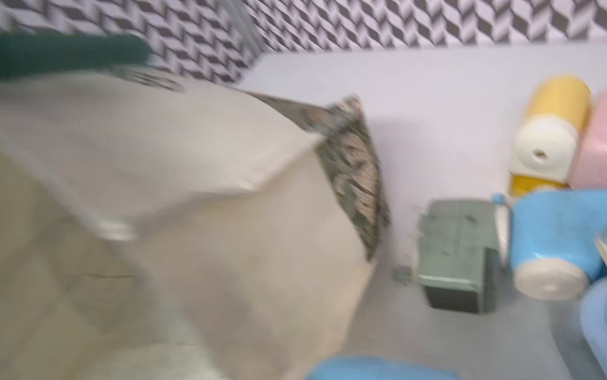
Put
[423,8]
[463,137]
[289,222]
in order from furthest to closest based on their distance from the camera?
[423,8] → [463,137] → [289,222]

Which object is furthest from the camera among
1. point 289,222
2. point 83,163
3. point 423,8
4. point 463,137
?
point 423,8

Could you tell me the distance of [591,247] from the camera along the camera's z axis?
16.4 centimetres

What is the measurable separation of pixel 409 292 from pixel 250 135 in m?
0.186

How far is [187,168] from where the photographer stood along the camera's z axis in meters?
0.134

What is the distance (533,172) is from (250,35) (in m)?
0.683

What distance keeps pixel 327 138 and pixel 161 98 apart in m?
0.095

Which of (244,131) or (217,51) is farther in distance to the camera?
(217,51)

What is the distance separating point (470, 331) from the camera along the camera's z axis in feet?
0.702

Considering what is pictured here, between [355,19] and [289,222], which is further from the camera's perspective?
[355,19]

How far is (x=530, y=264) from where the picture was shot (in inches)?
6.99

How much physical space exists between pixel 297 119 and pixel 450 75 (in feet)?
1.093

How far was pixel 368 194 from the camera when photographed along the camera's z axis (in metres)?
0.235

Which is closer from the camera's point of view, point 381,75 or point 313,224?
point 313,224

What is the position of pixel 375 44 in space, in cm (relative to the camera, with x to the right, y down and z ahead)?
(13.8, -24.8, 57.7)

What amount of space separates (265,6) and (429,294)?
650mm

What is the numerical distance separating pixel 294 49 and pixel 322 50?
76 millimetres

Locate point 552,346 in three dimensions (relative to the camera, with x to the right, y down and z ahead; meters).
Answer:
(0.181, 0.106, 0.185)

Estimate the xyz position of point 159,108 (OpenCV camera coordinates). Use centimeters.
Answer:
(-6.7, -3.5, 16.1)

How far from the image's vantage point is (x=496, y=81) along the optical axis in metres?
0.387

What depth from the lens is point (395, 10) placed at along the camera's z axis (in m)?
0.519

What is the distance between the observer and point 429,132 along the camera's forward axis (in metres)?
0.373

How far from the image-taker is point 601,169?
189 millimetres
